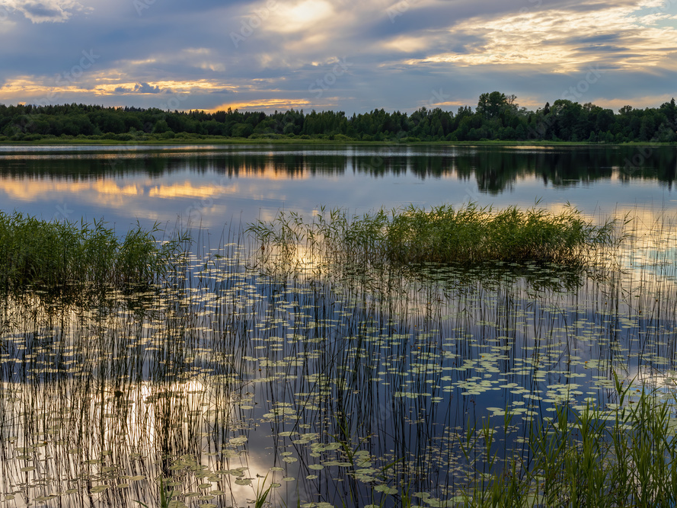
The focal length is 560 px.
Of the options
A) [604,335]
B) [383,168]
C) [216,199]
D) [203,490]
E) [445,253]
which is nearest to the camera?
[203,490]

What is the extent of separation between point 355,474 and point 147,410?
235 cm

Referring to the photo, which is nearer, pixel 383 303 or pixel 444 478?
pixel 444 478

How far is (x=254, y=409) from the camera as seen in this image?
643 centimetres

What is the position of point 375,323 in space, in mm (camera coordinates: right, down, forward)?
(624, 1156, 9371)

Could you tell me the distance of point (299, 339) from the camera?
8.66 metres

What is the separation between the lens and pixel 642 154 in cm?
7547

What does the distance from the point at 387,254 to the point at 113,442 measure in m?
10.1

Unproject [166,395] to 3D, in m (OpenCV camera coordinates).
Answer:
(-1.90, 1.57, 6.28)

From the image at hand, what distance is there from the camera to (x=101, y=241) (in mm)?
12503

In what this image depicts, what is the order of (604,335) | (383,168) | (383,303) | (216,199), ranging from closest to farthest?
(604,335), (383,303), (216,199), (383,168)

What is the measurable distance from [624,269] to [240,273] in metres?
9.26

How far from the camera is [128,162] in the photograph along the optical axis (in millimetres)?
54560

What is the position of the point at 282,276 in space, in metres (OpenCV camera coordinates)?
(-1.30, 0.53, 13.07)

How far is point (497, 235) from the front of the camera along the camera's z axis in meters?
14.8

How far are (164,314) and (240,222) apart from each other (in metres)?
12.8

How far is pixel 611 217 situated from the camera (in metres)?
23.1

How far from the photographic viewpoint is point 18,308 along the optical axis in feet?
33.1

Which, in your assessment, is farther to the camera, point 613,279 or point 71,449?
point 613,279

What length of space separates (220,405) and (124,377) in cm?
146

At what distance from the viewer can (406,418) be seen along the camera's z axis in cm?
616

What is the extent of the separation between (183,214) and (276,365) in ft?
61.9

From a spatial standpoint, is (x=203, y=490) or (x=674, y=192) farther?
(x=674, y=192)
